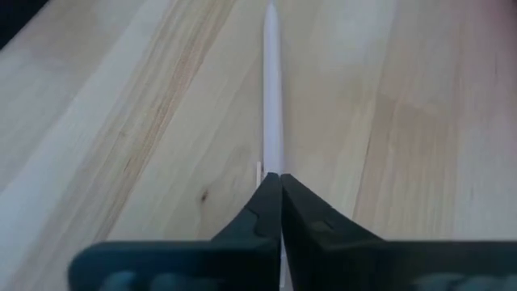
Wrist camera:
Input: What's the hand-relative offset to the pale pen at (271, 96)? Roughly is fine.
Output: 3 millimetres left, 33 millimetres up and 28 millimetres forward
